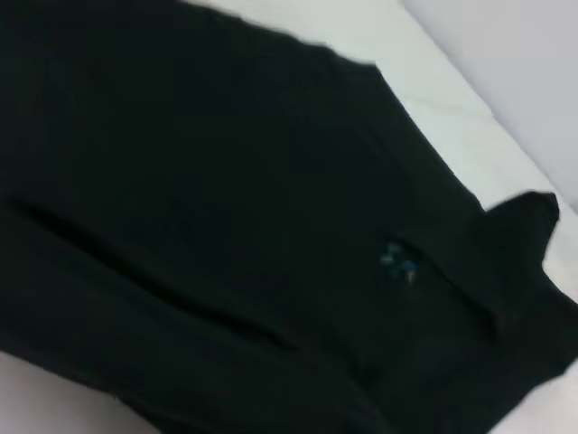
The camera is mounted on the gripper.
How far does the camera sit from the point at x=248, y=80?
47.0 centimeters
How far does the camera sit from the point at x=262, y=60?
51.0 centimeters
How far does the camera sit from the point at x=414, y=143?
60.6 centimeters
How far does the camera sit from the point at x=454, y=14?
102.7 centimeters
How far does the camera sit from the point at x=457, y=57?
102.9 centimeters
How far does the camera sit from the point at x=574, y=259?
73.3 centimeters
